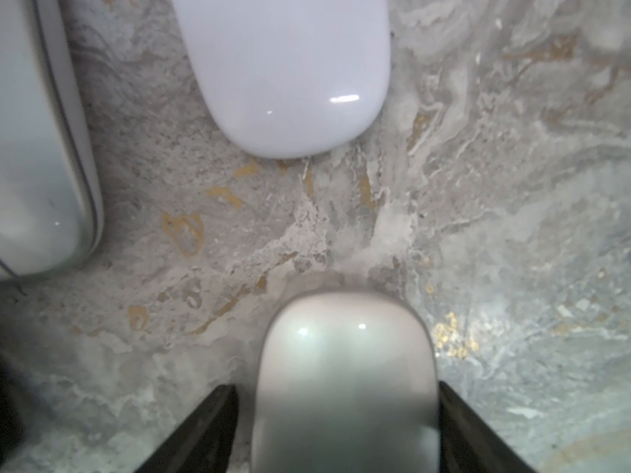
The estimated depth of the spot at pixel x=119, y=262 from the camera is 9.3 cm.
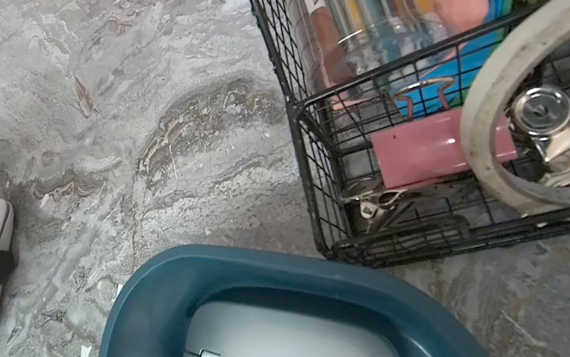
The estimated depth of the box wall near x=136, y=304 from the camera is 19.6 cm.
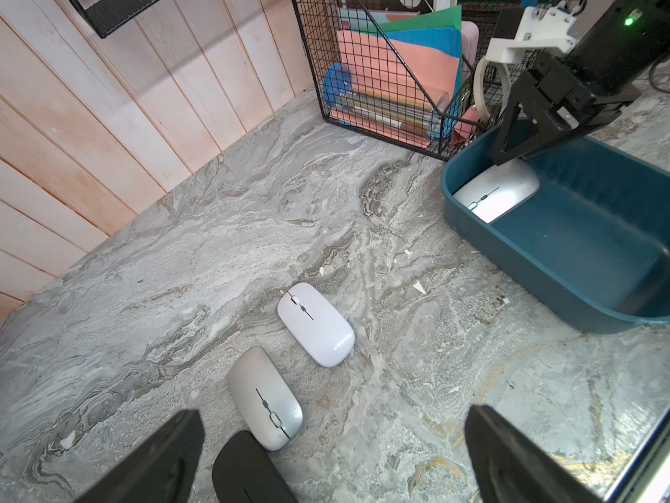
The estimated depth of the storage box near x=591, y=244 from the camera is 32.2 cm.
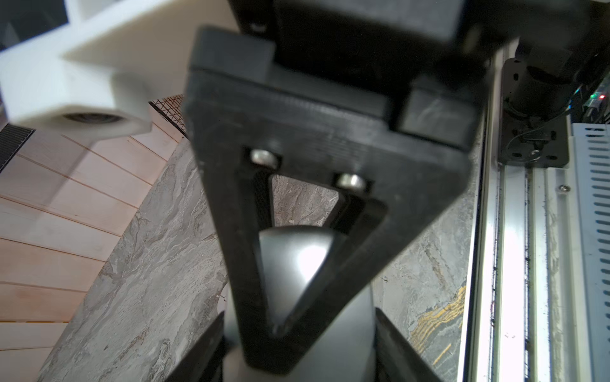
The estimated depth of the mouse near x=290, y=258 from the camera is 7.6 cm.
